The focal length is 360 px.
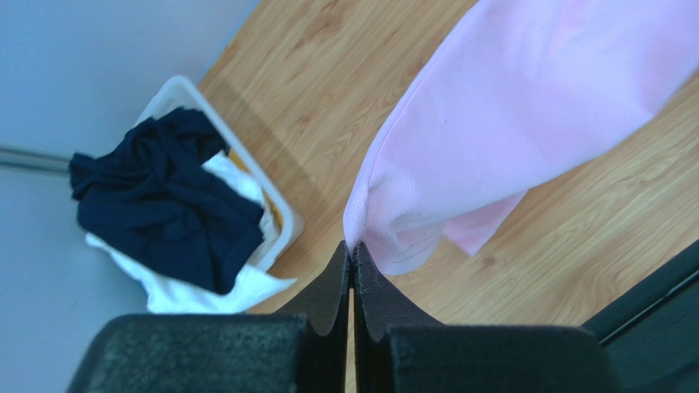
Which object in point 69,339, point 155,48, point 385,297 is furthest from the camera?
point 155,48

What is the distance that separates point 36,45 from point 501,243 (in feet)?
2.265

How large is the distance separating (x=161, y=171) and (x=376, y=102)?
0.322 meters

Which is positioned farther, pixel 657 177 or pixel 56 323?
pixel 56 323

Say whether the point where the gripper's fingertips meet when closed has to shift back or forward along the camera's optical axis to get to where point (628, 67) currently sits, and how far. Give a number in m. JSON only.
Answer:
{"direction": "forward", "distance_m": 0.033}

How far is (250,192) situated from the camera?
491mm

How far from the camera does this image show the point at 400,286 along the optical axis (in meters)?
0.488

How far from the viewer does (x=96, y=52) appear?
1.799 ft

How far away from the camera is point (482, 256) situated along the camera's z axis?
1.468ft

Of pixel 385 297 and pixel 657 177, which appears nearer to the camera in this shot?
pixel 385 297

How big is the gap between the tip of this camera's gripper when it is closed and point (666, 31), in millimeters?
189

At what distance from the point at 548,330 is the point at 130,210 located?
52.9 cm

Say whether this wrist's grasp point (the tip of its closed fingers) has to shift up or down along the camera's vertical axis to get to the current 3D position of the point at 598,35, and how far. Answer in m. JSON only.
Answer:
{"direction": "up", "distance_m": 0.104}

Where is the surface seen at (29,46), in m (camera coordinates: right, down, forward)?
(-0.456, -0.216, 0.494)

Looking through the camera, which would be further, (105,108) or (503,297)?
(105,108)

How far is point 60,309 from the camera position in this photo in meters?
0.469

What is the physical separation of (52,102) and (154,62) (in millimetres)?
166

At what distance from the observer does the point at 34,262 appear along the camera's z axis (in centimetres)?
48.8

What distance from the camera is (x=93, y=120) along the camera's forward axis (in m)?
0.616

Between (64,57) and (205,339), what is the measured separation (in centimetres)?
68.9

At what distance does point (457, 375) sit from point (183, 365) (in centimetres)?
2.3

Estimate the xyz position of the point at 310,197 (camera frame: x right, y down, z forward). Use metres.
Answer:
(-0.069, -0.004, 0.560)

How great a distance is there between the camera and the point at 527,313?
1.383ft

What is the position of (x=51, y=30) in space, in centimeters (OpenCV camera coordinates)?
(-42.9, -24.0, 49.7)

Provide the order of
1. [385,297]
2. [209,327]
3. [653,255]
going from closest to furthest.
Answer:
[209,327] → [385,297] → [653,255]

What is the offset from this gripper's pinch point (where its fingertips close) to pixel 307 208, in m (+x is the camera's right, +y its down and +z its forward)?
(-0.073, -0.006, 0.411)

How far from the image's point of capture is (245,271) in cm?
45.9
